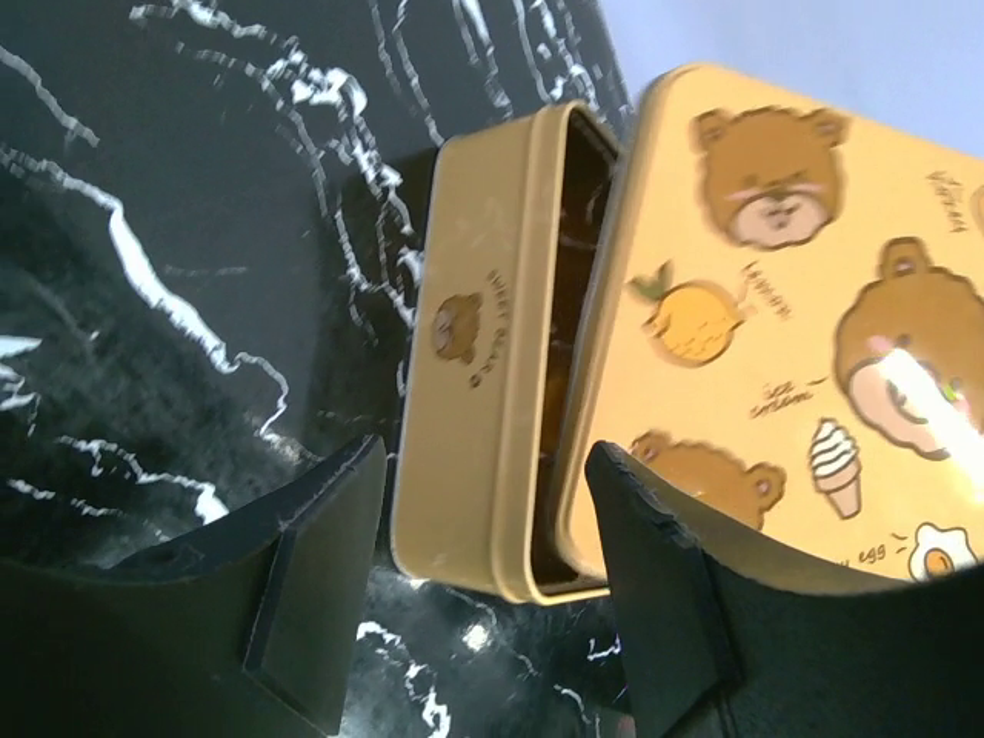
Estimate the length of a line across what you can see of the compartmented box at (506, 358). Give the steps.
Actual size ≈ 16.0 cm
Opposite edges: (497, 593), (517, 120)
Size in pixels = √((517 − 497)² + (593 − 120)²) = 473 px
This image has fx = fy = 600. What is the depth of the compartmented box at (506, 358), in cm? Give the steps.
Depth = focal length × actual size / size in pixels = 600 × 16.0 / 473 = 20.3 cm
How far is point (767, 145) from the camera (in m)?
0.207
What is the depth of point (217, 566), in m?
0.067
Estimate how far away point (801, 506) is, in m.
0.213
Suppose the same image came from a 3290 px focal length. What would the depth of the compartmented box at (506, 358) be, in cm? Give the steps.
Depth = focal length × actual size / size in pixels = 3290 × 16.0 / 473 = 111.3 cm
